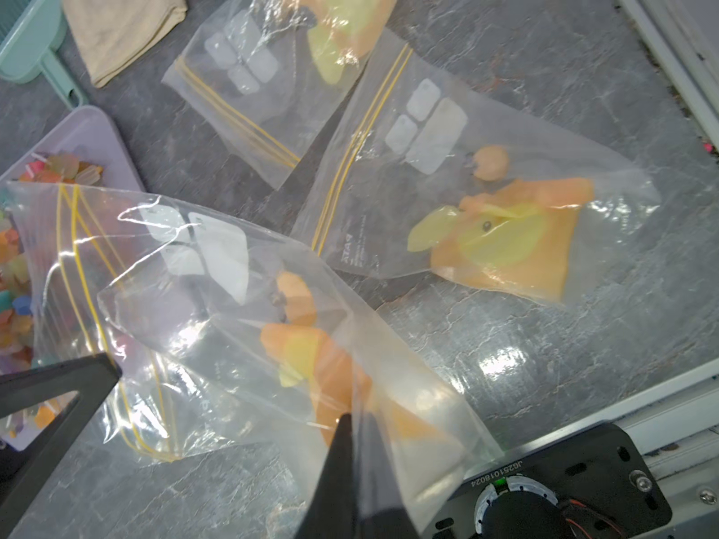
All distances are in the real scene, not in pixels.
The estimated distance from the point at (526, 143) to the point at (24, 382) is 34.2 centimetres.
Relative to the camera, the point at (255, 496) sits at a depth of 29.1 centimetres.
The point at (526, 143) sits 25.0 centimetres from the camera.
The photo places the point at (659, 423) at a depth of 23.5 centimetres.
